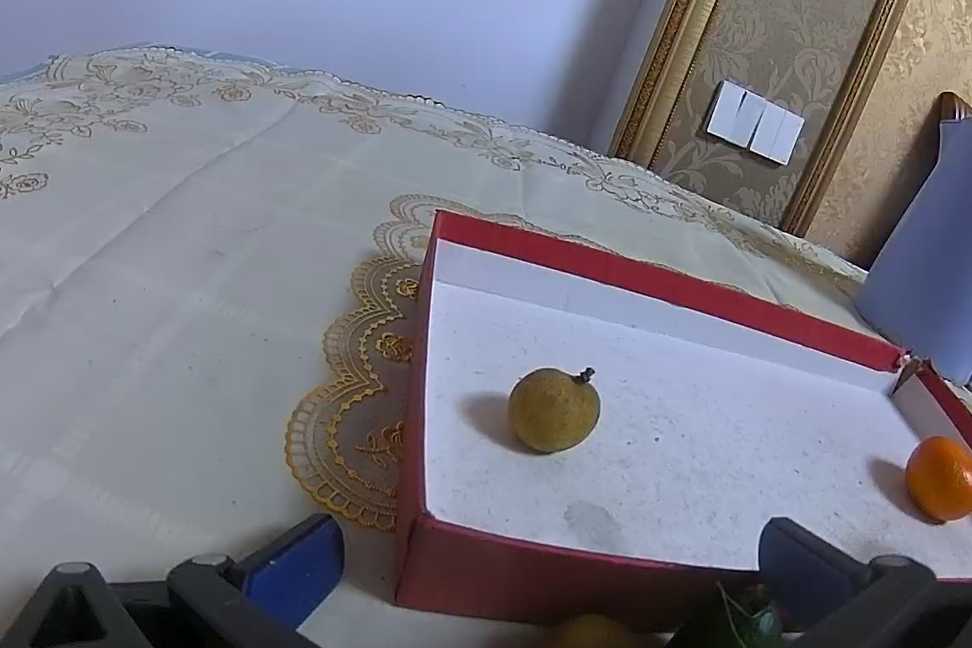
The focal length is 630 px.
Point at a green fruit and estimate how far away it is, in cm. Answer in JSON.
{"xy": [553, 406], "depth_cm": 19.9}
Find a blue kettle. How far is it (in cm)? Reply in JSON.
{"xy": [947, 288], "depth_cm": 46.2}
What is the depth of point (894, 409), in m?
0.358
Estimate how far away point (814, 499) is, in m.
0.245
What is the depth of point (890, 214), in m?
1.113
